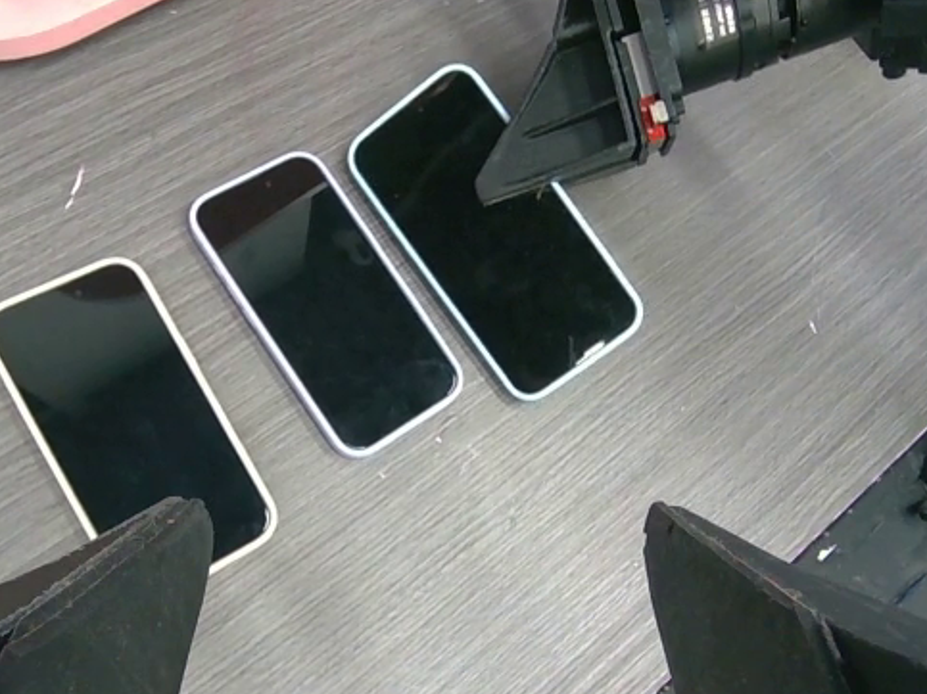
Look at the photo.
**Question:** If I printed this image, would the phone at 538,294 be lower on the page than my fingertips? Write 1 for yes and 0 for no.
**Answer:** 0

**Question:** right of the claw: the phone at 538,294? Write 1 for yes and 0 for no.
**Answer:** 1

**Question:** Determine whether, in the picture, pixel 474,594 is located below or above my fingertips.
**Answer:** below

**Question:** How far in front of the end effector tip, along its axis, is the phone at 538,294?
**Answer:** around 0.231 m

